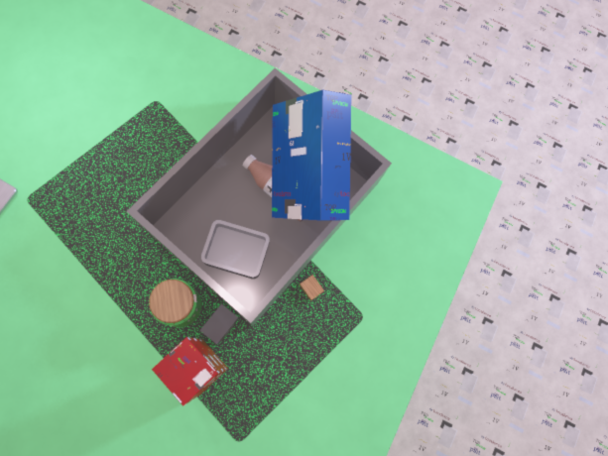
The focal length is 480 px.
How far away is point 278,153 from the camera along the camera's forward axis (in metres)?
0.907

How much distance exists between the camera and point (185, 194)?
3.296ft

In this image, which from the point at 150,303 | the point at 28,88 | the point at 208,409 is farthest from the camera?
the point at 28,88

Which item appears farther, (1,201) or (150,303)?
(1,201)

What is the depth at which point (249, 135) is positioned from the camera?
1047 mm

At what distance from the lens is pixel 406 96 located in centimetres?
198.7

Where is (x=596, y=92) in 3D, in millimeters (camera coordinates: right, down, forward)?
(1245, -577, 2060)

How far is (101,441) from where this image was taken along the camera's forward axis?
0.884 m

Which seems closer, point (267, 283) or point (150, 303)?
point (150, 303)

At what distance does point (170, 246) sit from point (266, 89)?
0.367m

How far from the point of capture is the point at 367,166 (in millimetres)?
984

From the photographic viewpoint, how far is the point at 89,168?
3.301 feet

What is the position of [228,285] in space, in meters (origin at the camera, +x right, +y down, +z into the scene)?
(-0.150, 0.114, 0.966)

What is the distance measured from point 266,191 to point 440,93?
4.248 feet

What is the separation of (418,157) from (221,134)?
0.432 m

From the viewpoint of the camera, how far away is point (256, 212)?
1.007m

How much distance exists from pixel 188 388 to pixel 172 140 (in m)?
0.537

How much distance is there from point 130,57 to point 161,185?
37.8 centimetres

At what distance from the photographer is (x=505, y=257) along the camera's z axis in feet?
6.074

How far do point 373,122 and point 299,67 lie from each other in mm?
1010

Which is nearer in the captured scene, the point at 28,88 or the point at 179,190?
the point at 179,190

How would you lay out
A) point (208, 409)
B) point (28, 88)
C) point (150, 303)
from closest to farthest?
1. point (150, 303)
2. point (208, 409)
3. point (28, 88)

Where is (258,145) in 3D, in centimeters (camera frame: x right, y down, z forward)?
(-9.8, -17.9, 104.3)
